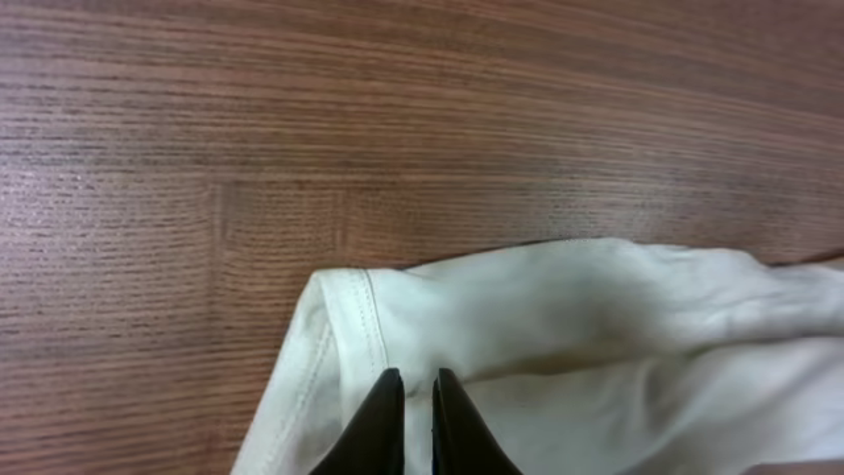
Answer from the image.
my fingertips and the white cloth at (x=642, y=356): how far apart (metres)?

0.117 m

